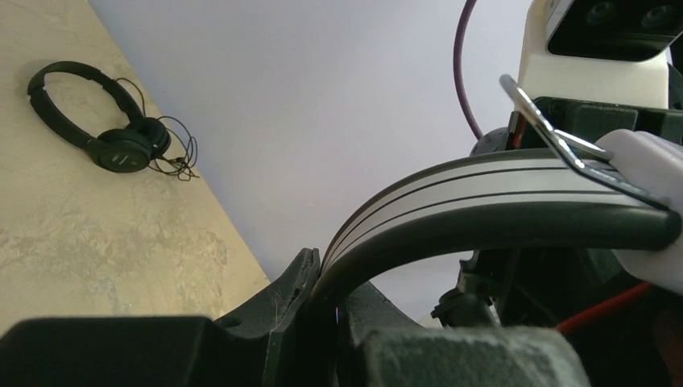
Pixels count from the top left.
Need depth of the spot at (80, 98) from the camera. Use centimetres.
50.7

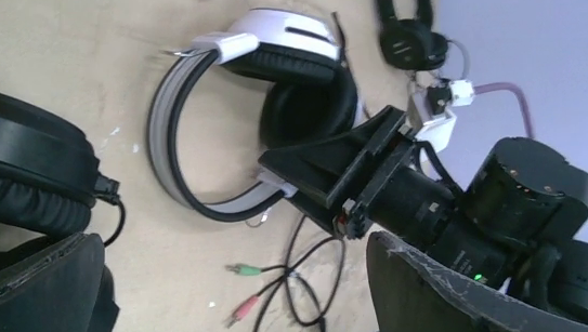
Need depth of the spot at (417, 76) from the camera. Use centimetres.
79.4

